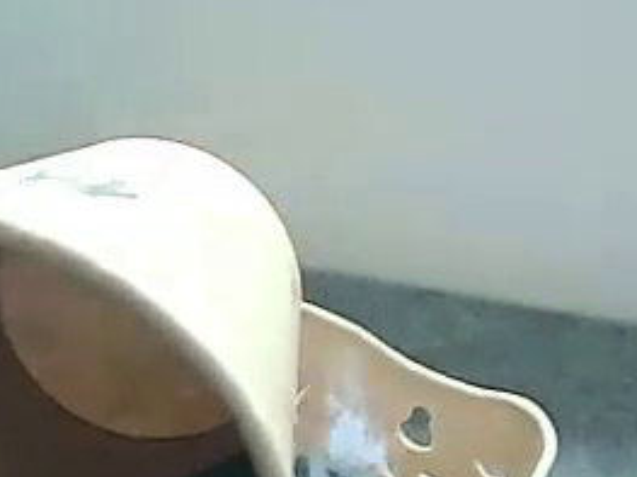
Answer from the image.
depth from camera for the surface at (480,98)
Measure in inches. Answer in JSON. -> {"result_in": 19.3}
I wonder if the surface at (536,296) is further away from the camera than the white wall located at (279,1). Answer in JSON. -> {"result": true}
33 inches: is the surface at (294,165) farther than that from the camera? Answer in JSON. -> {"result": false}
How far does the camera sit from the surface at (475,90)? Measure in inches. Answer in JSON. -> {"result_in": 19.2}
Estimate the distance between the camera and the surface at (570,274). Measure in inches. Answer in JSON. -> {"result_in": 21.5}
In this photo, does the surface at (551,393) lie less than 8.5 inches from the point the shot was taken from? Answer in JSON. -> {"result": false}
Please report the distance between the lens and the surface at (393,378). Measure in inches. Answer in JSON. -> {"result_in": 12.1}
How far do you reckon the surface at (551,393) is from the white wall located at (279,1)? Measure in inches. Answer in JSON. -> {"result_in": 8.7}
